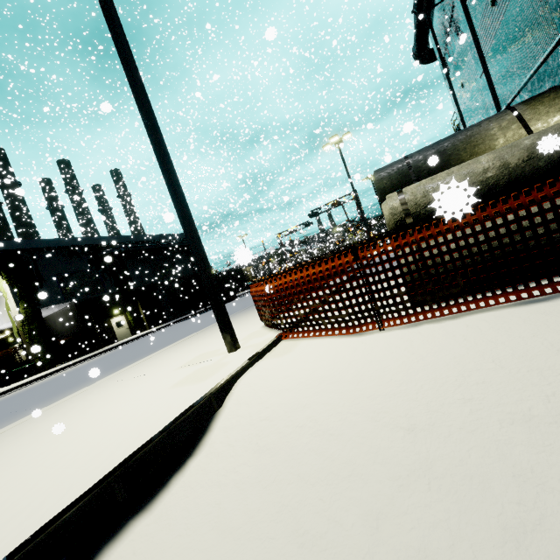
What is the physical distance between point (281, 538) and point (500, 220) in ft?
14.0

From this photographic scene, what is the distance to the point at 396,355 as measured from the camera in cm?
286

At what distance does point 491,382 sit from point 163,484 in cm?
299

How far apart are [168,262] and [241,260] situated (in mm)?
37409

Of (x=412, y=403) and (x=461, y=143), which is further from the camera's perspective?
(x=461, y=143)

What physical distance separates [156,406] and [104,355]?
65.6ft

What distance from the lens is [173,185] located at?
491 centimetres

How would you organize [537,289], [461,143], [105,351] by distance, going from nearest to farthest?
[537,289]
[461,143]
[105,351]

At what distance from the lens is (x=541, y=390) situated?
170 centimetres

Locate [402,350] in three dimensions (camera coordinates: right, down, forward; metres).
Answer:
(1.30, 0.74, 2.96)

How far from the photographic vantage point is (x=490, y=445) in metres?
1.57

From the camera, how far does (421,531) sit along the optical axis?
1.41 meters

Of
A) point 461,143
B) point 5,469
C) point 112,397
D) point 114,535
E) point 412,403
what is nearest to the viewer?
point 412,403

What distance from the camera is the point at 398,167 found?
10078 mm

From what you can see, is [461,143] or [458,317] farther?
[461,143]

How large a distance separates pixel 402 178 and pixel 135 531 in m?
11.0

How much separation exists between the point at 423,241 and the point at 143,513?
391cm

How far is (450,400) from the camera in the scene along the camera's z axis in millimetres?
1923

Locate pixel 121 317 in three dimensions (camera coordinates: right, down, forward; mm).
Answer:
(-16448, 3852, 29000)

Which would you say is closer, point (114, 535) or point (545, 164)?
point (114, 535)

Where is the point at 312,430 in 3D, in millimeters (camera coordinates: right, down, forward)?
(267, 1221, 2277)

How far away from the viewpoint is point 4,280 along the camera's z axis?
21.5 meters

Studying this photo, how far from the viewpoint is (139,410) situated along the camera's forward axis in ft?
11.8
